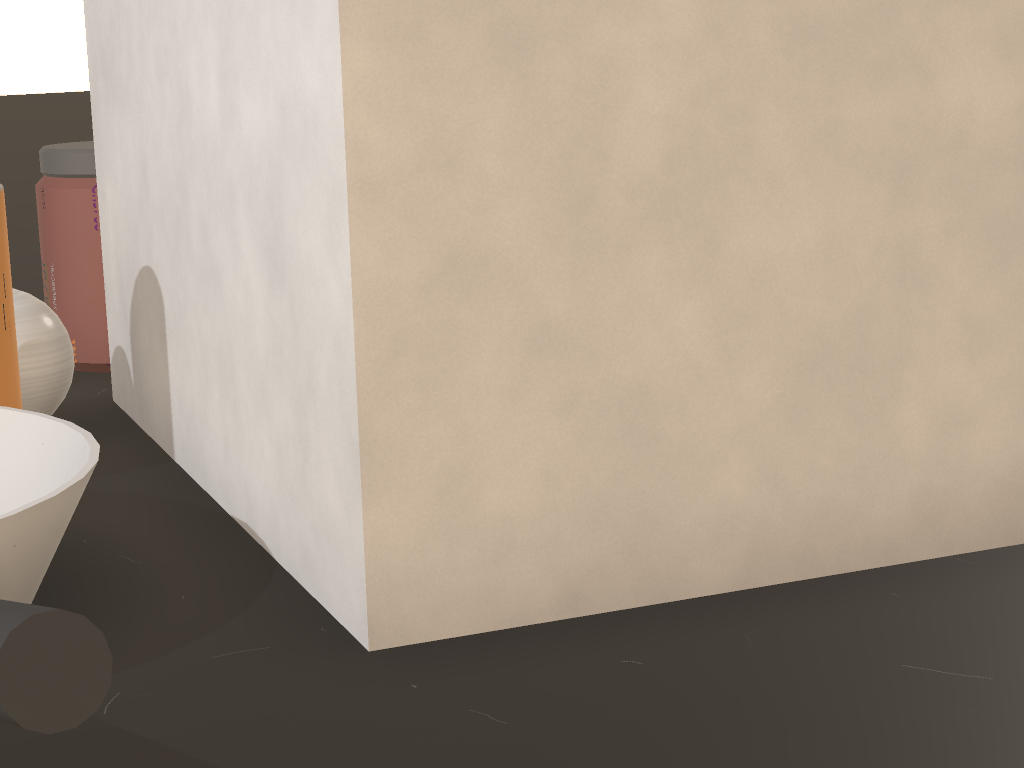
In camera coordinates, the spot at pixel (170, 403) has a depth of 74.8 cm.
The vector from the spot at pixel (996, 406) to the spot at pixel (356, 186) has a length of 22.9 cm.
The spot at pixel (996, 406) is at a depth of 58.7 cm.
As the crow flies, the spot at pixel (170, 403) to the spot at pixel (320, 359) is 23.2 cm.
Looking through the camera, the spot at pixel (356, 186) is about 49.1 cm away.
